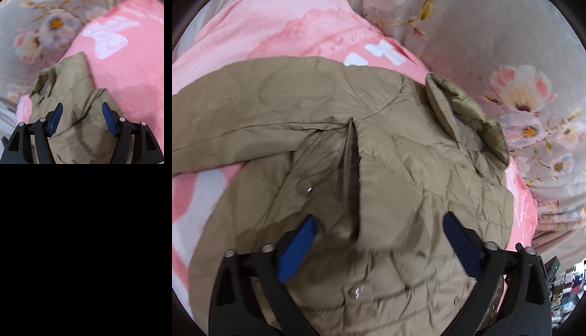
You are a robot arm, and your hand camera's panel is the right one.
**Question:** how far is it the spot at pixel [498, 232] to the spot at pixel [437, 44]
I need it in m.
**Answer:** Looks like 0.442 metres.

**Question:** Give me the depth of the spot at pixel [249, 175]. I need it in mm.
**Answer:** It's about 98 millimetres away.

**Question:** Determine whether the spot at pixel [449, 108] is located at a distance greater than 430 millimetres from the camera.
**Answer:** No.

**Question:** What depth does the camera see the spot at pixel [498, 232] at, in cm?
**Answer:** About 22.9 centimetres from the camera.

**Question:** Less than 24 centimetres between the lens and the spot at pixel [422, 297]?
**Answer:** Yes.

